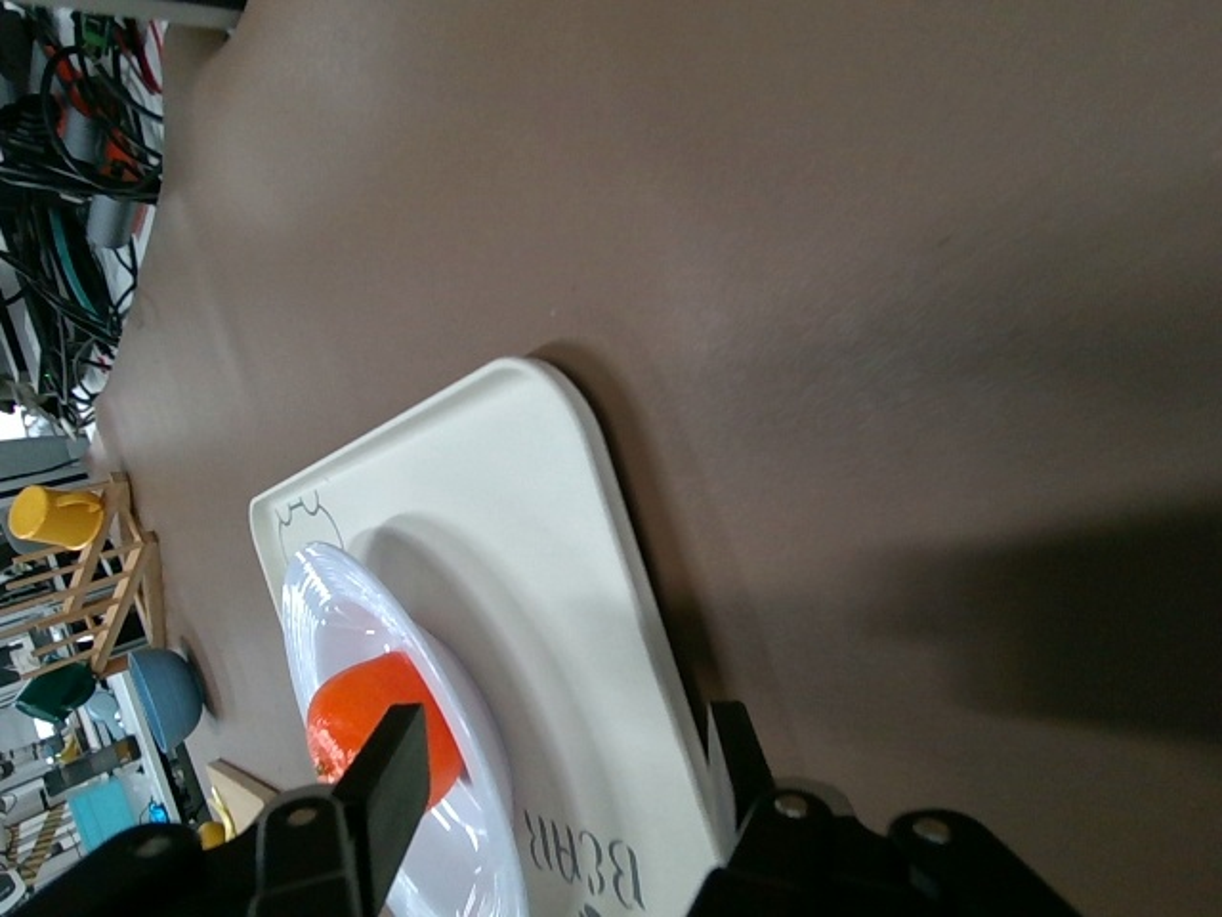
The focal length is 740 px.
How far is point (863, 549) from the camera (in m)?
0.171
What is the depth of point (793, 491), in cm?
18.2
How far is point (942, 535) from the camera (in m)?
0.157
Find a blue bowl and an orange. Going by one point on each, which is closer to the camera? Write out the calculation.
Blue bowl: at (163, 677), depth ≈ 89.7 cm
Orange: at (350, 705), depth ≈ 31.7 cm
Comparison: 31.7 < 89.7
Closer to the camera: orange
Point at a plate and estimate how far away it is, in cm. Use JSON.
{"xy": [461, 870], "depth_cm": 36.8}
